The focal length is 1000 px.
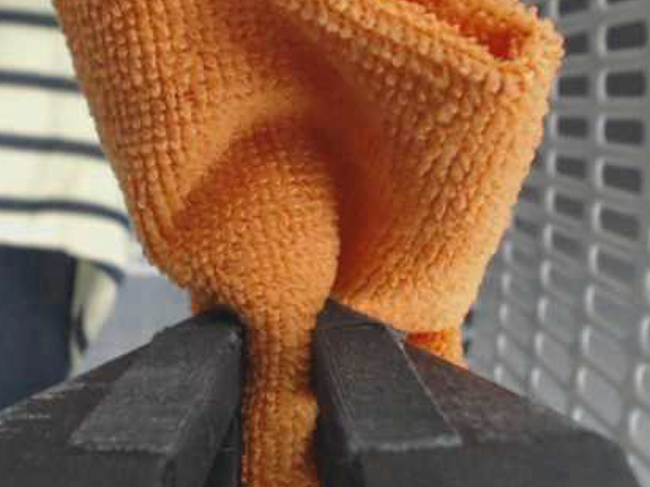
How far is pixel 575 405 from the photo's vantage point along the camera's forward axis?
0.366m

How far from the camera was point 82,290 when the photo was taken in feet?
1.292

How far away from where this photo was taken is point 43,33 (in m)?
0.359

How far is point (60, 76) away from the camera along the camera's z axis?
1.191 feet

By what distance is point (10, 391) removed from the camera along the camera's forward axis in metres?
0.368

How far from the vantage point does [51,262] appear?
0.385 metres
